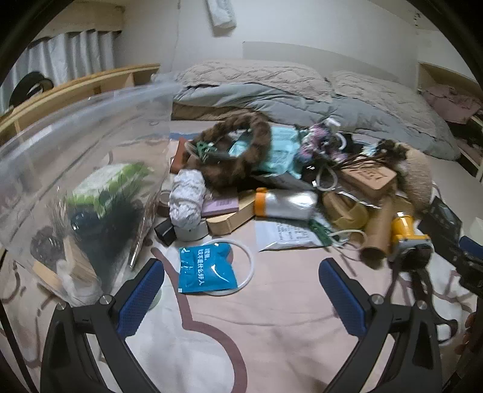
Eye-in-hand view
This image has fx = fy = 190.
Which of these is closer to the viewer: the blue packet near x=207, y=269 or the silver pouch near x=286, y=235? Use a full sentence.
Of the silver pouch near x=286, y=235 and the blue packet near x=207, y=269, the one nearer the lens is the blue packet.
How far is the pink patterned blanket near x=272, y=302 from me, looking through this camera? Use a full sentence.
Relative to the camera, the pink patterned blanket near x=272, y=302 sits at a depth of 17.4 cm.
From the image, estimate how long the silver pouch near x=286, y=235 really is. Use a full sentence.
Based on the photo, the length of the silver pouch near x=286, y=235 is estimated at 7.7 cm.
